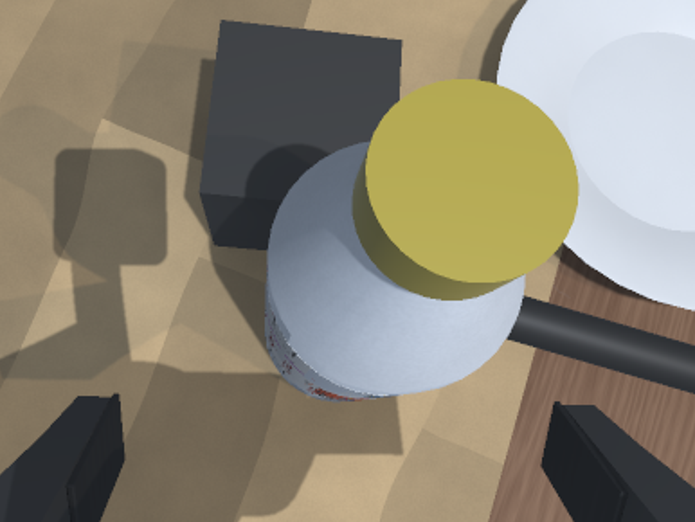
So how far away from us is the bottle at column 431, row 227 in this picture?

0.082 m

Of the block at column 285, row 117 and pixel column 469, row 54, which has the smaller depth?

The block at column 285, row 117

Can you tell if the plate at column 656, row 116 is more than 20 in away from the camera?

No

